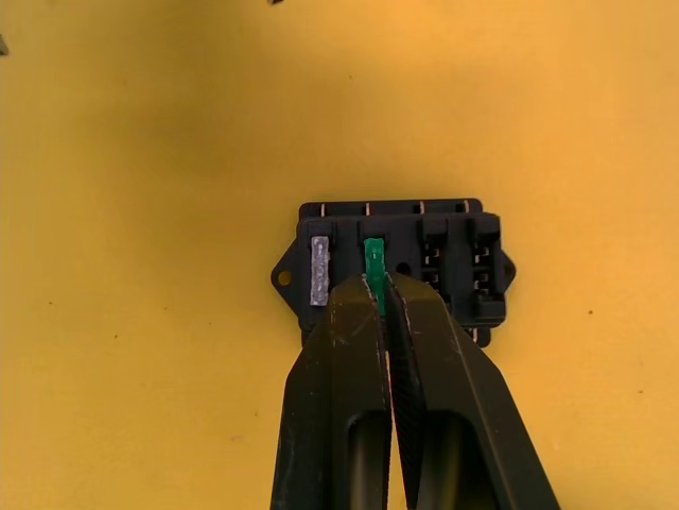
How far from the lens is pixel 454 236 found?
12.8cm

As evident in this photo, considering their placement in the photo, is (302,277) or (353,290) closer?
(353,290)

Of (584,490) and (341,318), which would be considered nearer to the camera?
(341,318)

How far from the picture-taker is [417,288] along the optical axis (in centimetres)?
8.5

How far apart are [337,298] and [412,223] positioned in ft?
0.191

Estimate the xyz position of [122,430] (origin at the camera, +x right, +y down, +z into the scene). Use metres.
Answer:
(-0.074, 0.060, 0.141)

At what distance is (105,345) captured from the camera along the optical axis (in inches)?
5.65

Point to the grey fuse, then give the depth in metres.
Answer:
(318,271), 0.122 metres

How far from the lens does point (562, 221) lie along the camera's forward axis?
15.0cm

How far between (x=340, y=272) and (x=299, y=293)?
1.6 centimetres

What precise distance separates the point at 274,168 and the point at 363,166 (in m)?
0.033

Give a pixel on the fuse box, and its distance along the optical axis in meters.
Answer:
(445, 260), 0.126 meters

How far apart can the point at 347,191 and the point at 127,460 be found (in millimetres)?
119

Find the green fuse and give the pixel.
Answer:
[372,258]

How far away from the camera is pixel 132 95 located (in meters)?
0.154

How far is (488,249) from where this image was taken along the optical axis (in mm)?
128

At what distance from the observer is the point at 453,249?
5.00 inches

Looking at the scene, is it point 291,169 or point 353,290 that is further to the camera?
point 291,169

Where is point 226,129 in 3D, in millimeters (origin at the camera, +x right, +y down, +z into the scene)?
(-41, -46, 153)

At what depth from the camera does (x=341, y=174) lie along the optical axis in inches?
6.00
